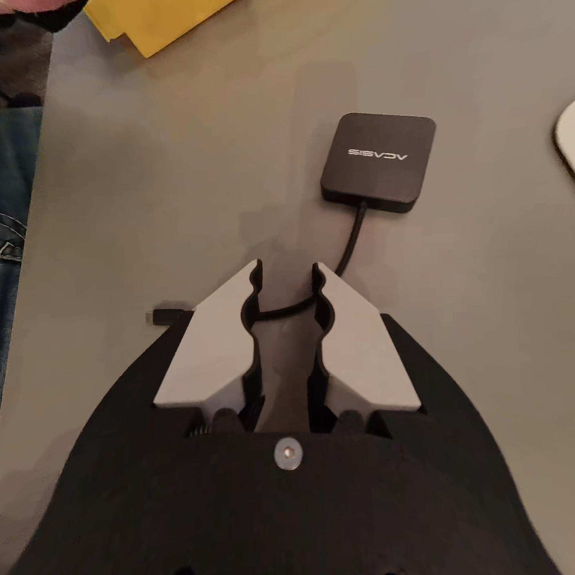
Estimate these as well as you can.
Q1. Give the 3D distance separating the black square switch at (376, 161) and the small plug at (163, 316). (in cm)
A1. 17.4 centimeters.

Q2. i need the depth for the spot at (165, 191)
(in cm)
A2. 19.9 centimeters.

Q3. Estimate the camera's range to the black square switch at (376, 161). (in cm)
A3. 15.1 centimeters.

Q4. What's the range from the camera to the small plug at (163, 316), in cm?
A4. 16.8 centimeters.

